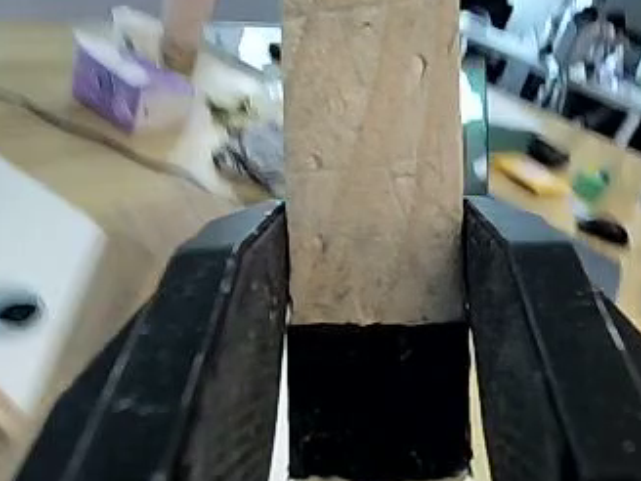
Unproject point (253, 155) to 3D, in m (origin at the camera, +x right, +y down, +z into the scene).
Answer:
(-0.088, -0.114, 0.789)

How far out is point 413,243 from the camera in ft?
0.308

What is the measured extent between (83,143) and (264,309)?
71.6 centimetres

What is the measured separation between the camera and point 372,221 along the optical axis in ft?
0.308

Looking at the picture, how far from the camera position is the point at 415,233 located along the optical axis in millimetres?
94

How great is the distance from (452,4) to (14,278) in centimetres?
47.2

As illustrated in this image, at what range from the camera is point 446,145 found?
9.1 cm

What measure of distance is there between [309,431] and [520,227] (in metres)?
0.047

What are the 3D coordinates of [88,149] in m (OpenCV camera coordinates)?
(-0.274, -0.110, 0.724)

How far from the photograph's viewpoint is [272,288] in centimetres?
8.6

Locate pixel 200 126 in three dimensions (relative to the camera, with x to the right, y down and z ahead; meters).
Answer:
(-0.178, -0.172, 0.890)

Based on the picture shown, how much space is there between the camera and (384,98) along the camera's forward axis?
9.2 cm

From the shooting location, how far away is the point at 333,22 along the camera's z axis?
0.092m

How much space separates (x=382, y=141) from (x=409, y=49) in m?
0.015

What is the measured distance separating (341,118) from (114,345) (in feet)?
0.158

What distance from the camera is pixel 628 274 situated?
0.961 metres

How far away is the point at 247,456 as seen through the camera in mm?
72

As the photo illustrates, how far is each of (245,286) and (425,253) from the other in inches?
1.29
